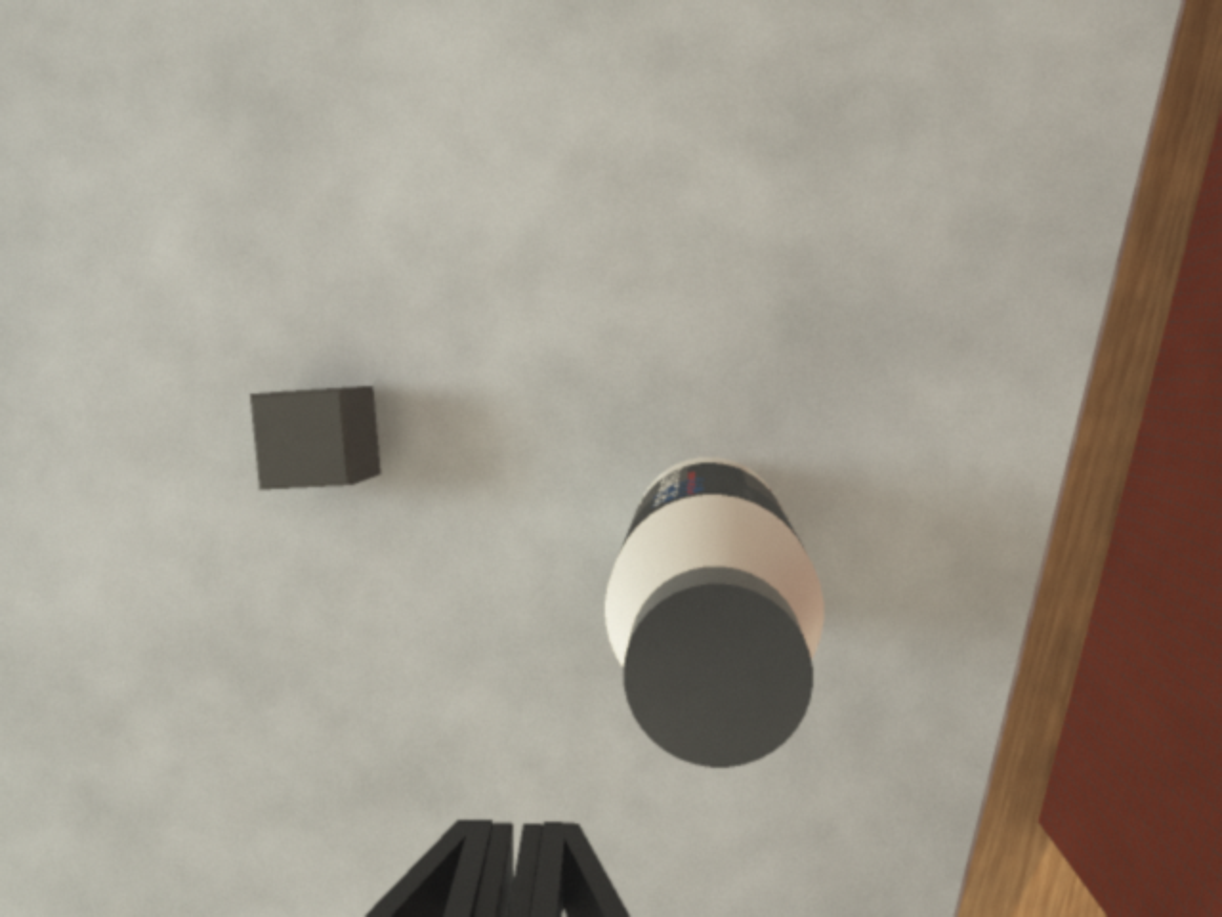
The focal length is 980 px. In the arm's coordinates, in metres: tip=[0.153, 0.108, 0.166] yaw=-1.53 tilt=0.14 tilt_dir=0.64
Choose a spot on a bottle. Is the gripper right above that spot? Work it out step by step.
Bottle: at (715, 618)
Going straight down, the gripper lands at: (626, 555)
Error right in the image: about 0.023 m
Error up in the image: about 0.018 m, ignoring height (the point only appears below the landing spot because of the viewpoint)
Image right, in the arm's axes = (cos(yaw), sin(yaw)) = (cos(-1.53), sin(-1.53)) = (0.041, -0.999)
Image up, in the arm's axes = (-sin(yaw), cos(yaw)) = (0.999, 0.041)
Move = error right * image right + error up * image up = 0.023 * (0.041, -0.999) + 0.018 * (0.999, 0.041) = (0.019, -0.022) m
Goal = tip + move = (0.153, 0.108) + (0.019, -0.022) = (0.172, 0.086) m
Distance to move = sqrt(0.019^2 + (-0.022)^2) = 0.029 m
Lined up (within 0.02 m)? 0.029 >= 0.02, so no
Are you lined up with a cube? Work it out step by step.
Cube: at (316, 438)
Going straight down, the gripper lands at: (626, 555)
Error right in the image: about -0.083 m
Error up in the image: about 0.033 m
Image right, in the arm's axes = (cos(yaw), sin(yaw)) = (cos(-1.53), sin(-1.53)) = (0.041, -0.999)
Image up, in the arm's axes = (-sin(yaw), cos(yaw)) = (0.999, 0.041)
Move = error right * image right + error up * image up = -0.083 * (0.041, -0.999) + 0.033 * (0.999, 0.041) = (0.030, 0.084) m
Goal = tip + move = (0.153, 0.108) + (0.030, 0.084) = (0.183, 0.192) m
Distance to move = sqrt(0.030^2 + 0.084^2) = 0.089 m
Lined up (within 0.02 m)? 0.089 >= 0.02, so no
